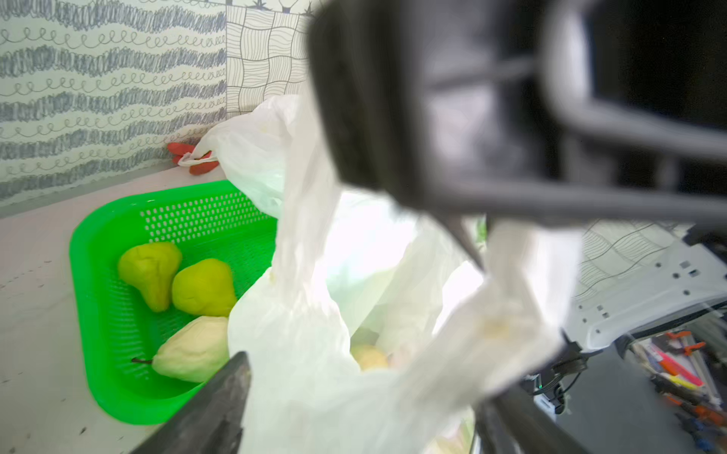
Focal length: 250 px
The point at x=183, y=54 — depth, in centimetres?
43.7

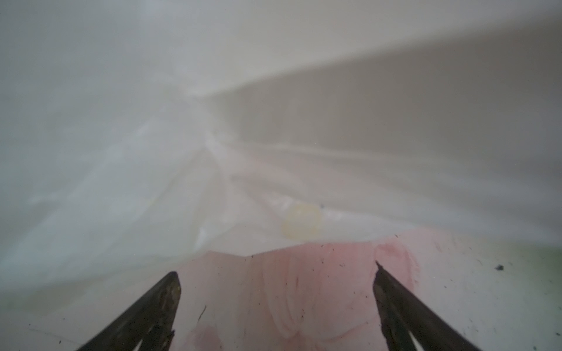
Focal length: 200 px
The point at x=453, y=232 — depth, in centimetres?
15.2

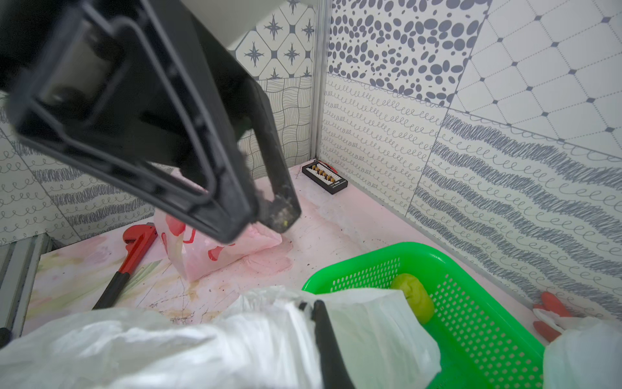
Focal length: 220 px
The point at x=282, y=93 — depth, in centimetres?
65.3

